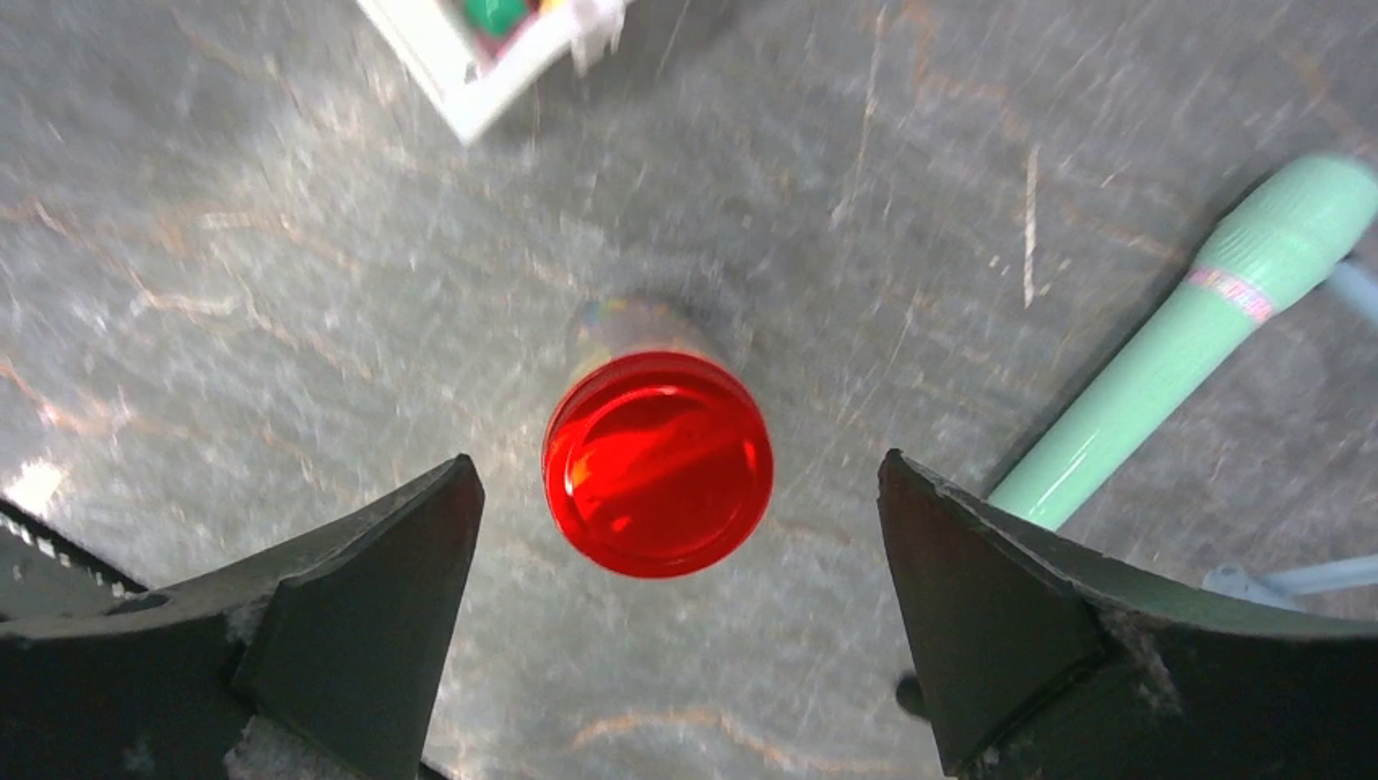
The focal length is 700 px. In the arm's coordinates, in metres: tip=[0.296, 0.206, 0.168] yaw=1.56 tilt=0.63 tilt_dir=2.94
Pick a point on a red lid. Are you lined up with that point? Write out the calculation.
Red lid: at (657, 446)
Where the gripper would land if lowered straight down: (661, 420)
Gap right in the image ≈ -0.001 m
Gap up in the image ≈ -0.007 m
Image right, in the arm's axes = (cos(yaw), sin(yaw)) = (cos(1.56), sin(1.56)) = (0.011, 1.000)
Image up, in the arm's axes = (-sin(yaw), cos(yaw)) = (-1.000, 0.011)
Move = gap right * image right + gap up * image up = -0.001 * (0.011, 1.000) + (-0.007) * (-1.000, 0.011) = (0.007, -0.001) m
Goal = tip + move = (0.296, 0.206) + (0.007, -0.001) = (0.303, 0.205) m
Length of the move = sqrt(0.007^2 + (-0.001)^2) = 0.007 m
Lined up (within 0.02 m)? 0.007 < 0.02, so yes
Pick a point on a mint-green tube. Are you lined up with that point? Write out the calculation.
Mint-green tube: at (1274, 247)
Where the gripper would land if lowered straight down: (661, 420)
Gap right in the image ≈ 0.264 m
Gap up in the image ≈ 0.036 m
Image right, in the arm's axes = (cos(yaw), sin(yaw)) = (cos(1.56), sin(1.56)) = (0.011, 1.000)
Image up, in the arm's axes = (-sin(yaw), cos(yaw)) = (-1.000, 0.011)
Move = gap right * image right + gap up * image up = 0.264 * (0.011, 1.000) + 0.036 * (-1.000, 0.011) = (-0.033, 0.264) m
Goal = tip + move = (0.296, 0.206) + (-0.033, 0.264) = (0.263, 0.470) m
Length of the move = sqrt((-0.033)^2 + 0.264^2) = 0.266 m
Lined up (within 0.02 m)? 0.266 >= 0.02, so no
